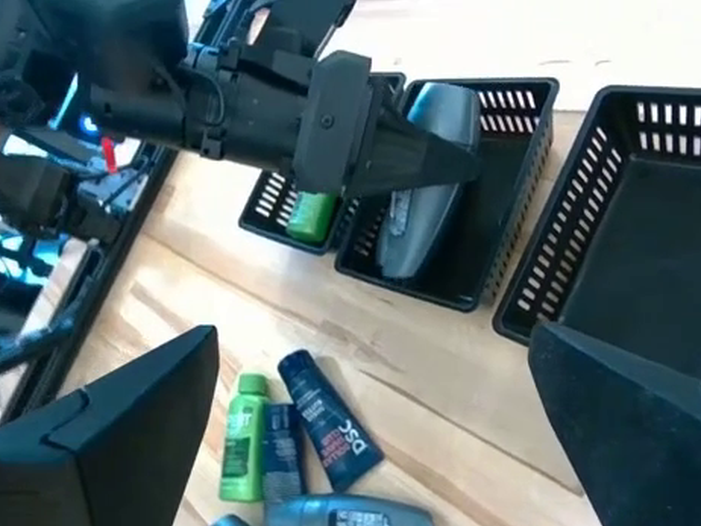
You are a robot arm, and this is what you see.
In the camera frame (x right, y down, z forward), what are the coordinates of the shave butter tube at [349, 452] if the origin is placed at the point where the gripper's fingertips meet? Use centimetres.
(-0.3, 11.2, 23.9)
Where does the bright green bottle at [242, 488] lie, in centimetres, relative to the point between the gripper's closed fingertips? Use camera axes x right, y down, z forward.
(-8.3, 14.8, 26.3)
